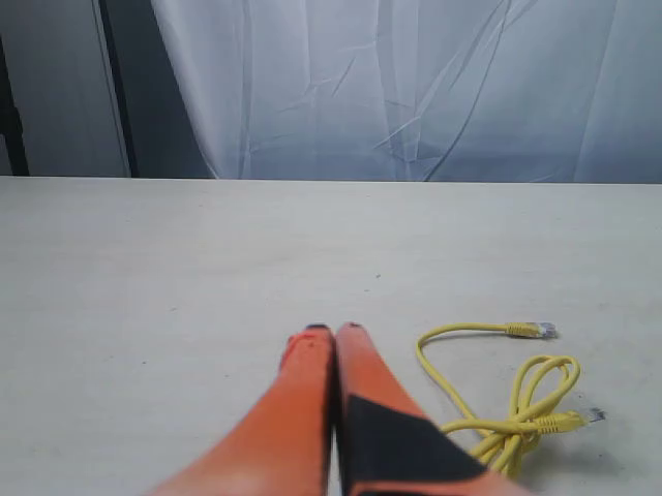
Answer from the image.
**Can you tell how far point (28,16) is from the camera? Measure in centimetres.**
82 centimetres.

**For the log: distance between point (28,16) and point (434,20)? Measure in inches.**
25 inches.

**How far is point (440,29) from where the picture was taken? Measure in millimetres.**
694 millimetres.

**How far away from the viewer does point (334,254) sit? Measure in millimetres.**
529 millimetres.

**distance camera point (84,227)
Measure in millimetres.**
570 millimetres.

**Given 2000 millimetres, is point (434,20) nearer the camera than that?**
Yep.

